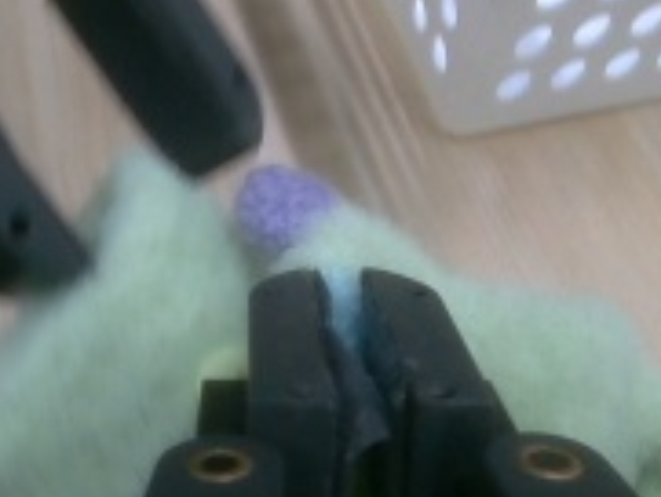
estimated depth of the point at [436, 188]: 0.214 m.
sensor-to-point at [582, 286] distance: 0.202 m.
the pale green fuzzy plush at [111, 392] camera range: 0.090 m.
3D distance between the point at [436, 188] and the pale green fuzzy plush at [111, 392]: 0.139 m.
